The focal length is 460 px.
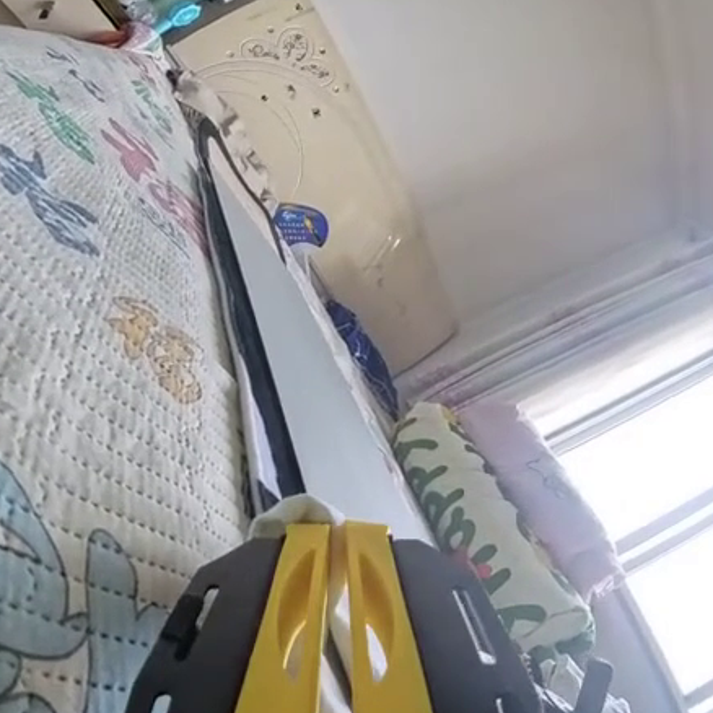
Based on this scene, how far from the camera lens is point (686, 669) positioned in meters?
1.506

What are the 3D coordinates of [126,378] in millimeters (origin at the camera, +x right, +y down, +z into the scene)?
(-114, 5, 215)

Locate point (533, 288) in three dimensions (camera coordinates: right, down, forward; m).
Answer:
(1.211, -0.522, 3.149)

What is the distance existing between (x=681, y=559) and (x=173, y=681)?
2719mm

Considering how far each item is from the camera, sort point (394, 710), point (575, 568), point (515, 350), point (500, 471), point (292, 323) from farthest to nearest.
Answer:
point (515, 350) > point (500, 471) > point (575, 568) > point (292, 323) > point (394, 710)

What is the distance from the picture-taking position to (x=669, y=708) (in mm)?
1177

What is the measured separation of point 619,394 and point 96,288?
2.979m

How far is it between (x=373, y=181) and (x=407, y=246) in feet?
1.520

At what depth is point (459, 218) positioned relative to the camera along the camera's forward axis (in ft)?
9.267

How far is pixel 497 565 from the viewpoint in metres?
1.317

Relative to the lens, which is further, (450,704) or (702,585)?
(702,585)

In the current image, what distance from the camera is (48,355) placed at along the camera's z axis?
0.169 m

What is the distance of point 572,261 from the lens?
3.061 m

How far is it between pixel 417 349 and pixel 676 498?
1890 millimetres

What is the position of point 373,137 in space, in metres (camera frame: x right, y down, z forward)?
(0.093, -1.172, 2.385)

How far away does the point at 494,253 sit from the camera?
2986mm

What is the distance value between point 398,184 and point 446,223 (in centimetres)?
42.2

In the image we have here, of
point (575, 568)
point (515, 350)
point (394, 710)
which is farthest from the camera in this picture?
point (515, 350)

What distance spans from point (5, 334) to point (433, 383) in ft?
9.206

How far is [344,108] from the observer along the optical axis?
2253 mm

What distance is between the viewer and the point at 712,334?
2.443 meters

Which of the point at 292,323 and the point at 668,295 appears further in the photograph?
the point at 668,295

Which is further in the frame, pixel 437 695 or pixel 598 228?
pixel 598 228
